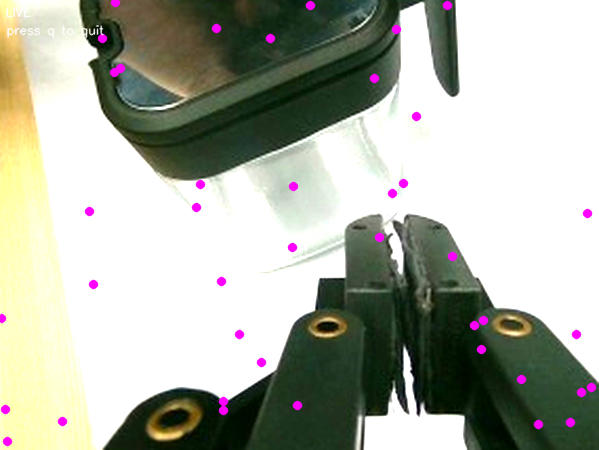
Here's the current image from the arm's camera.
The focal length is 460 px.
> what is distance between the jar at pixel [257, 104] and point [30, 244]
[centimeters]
18.5
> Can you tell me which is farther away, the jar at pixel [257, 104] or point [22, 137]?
point [22, 137]
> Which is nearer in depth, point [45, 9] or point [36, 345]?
point [36, 345]
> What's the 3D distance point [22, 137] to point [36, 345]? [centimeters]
12.8
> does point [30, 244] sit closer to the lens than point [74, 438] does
no
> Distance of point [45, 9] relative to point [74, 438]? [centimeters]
24.8
